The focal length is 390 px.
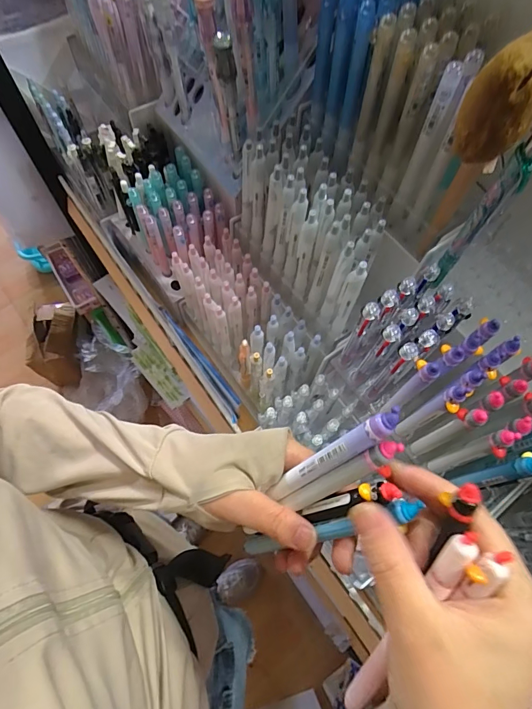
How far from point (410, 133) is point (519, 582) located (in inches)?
10.66

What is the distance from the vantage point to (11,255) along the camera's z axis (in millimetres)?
1484

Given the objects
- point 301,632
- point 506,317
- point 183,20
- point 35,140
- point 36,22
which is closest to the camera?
point 506,317

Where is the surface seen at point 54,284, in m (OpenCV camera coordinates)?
(-0.806, -0.269, 1.495)

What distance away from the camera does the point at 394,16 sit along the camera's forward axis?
0.772 ft

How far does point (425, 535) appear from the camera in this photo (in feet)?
0.609

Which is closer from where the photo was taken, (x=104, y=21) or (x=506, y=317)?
(x=506, y=317)

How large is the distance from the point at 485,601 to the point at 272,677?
1.297 metres

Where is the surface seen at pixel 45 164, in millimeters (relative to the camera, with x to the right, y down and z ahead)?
(-300, -258, 532)

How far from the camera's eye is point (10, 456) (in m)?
0.308

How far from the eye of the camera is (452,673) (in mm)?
148

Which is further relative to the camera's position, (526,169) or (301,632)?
(301,632)

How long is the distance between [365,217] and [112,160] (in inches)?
11.12

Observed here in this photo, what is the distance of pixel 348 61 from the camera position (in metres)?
0.277

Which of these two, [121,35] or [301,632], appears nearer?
[121,35]

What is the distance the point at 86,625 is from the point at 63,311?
4.036ft

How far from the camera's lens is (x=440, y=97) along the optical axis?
0.235 metres

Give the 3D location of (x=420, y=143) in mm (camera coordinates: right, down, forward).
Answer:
(105, -144, 266)

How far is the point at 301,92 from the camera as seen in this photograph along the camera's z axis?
0.330 meters

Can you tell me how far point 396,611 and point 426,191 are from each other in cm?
27.0

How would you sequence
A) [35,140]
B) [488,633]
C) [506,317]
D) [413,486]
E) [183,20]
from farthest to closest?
[35,140] → [183,20] → [506,317] → [413,486] → [488,633]

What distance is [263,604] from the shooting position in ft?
3.970

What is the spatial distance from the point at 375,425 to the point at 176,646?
28.3 centimetres
